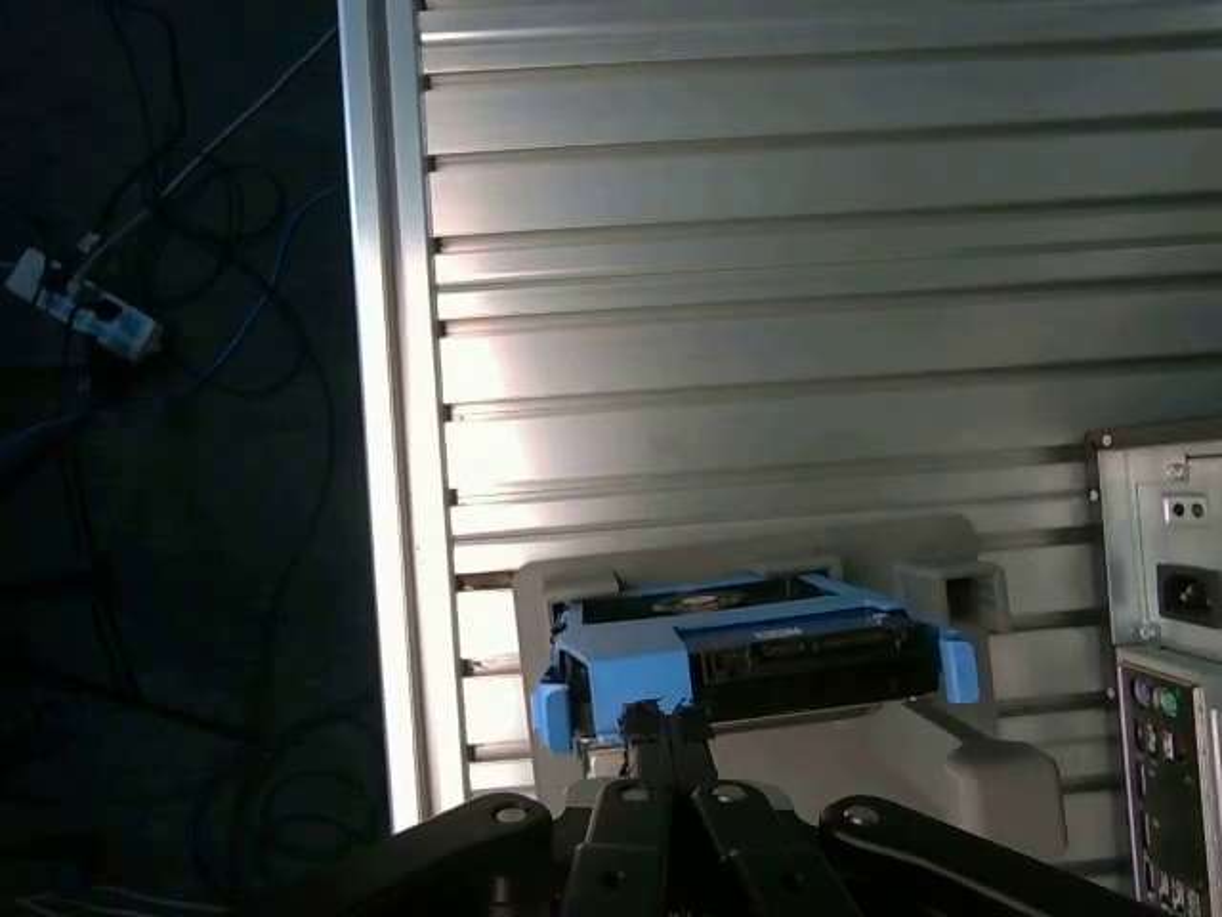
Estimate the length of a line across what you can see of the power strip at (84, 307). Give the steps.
Actual size ≈ 24.7 cm
Endpoints: (12, 264), (155, 349)
Apparent size = √((155 − 12)² + (349 − 264)²) = 166 px
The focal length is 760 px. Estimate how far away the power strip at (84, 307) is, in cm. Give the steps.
Depth = focal length × actual size / apparent size = 760 × 24.7 / 166 = 113.1 cm
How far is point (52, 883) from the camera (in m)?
1.136
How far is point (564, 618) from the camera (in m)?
0.303
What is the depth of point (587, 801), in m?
0.116
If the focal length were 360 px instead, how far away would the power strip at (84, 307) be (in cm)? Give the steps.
Depth = focal length × actual size / apparent size = 360 × 24.7 / 166 = 53.6 cm
